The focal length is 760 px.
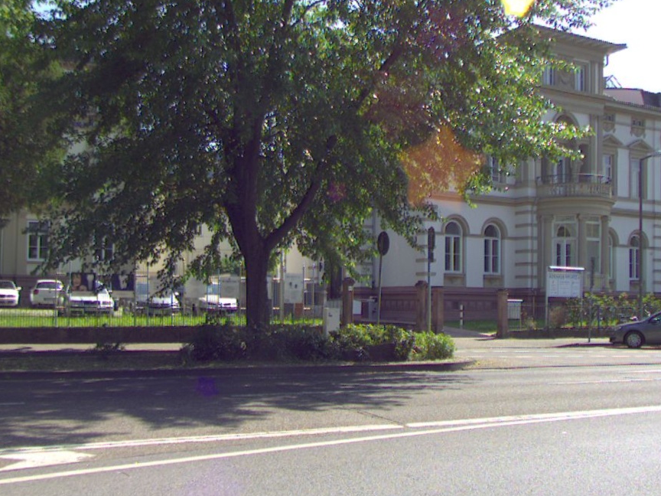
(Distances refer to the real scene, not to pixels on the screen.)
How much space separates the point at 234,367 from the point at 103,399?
14.8 ft

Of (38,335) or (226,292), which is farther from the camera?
(226,292)

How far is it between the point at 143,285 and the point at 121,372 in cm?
1004

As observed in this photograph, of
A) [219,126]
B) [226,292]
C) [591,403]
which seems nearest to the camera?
[591,403]

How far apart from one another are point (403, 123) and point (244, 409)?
24.8ft

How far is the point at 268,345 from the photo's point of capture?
1574 centimetres

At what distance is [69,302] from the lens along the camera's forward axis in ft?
83.5

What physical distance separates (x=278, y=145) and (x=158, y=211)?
3.28 metres

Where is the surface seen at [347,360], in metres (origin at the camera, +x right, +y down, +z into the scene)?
(0.35, 2.34, 16.25)

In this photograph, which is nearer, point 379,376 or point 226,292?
point 379,376

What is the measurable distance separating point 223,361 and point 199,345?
2.34ft

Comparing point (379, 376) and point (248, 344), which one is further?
point (248, 344)

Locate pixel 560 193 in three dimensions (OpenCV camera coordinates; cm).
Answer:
(1108, -250, 3814)

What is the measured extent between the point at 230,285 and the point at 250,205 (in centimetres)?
495

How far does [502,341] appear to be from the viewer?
28.5 m

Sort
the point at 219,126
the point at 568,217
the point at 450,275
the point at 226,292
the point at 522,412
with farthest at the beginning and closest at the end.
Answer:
the point at 568,217 > the point at 450,275 > the point at 226,292 > the point at 219,126 > the point at 522,412

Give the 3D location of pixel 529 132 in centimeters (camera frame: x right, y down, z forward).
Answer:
(408, -228, 1628)

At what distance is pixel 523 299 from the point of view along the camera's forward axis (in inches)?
1521

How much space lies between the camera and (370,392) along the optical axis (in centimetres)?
1166

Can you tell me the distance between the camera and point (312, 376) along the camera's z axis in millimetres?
14052

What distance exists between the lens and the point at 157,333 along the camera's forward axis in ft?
76.1

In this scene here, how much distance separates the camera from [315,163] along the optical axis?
15.8 metres

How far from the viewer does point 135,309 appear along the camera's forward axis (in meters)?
23.1
